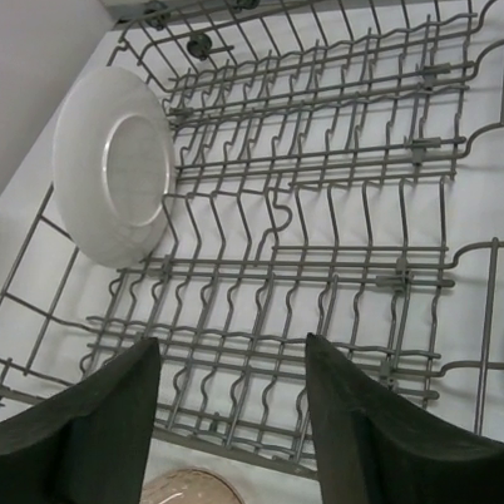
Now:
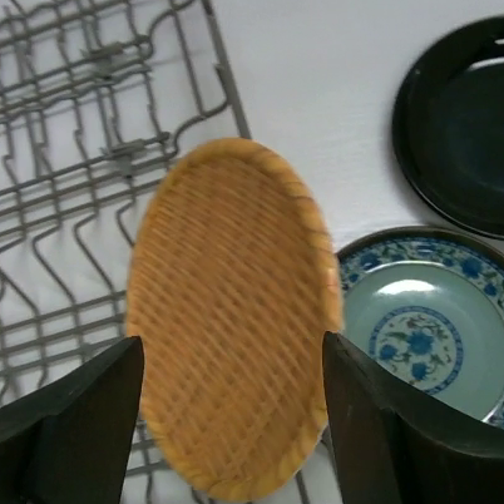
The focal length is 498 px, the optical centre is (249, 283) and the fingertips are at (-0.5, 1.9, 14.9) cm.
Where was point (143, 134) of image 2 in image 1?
[442, 135]
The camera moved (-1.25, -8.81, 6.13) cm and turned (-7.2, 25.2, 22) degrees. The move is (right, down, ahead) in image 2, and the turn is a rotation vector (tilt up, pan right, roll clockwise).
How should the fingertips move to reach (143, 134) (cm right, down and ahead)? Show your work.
Match in image 1: (442, 135)
Lens distortion: small
Without the rotation = (442, 135) rotated by (7.2, -25.2, -22) degrees = (142, 51)
Shift in y = 51 − 134 = -83 px
Pixels from centre = 51 − 283 = -232 px
Depth = (focal length × move down − pixels from centre × move ahead) ÷ shift = (498 × (-8.81) − (-232) × 6.13) ÷ (-83) = (-4387.38 − (-1422.16)) ÷ (-83) = -2965.22 ÷ (-83) = 35.7 cm
Right of the camera = (x − centre x) × depth ÷ focal length = (143 − 249) × 35.7 ÷ 498 = -7.6 cm
Down from the camera = (y − centre y) × depth ÷ focal length = (134 − 283) × 35.7 ÷ 498 = -10.7 cm
Offset = (right, down, depth) − fingertips = (-7.6, -10.7, 35.7) − (-0.5, 1.9, 14.9) = (-7.1, -12.6, 20.8) cm
Would closing now pinch that exact spot? no
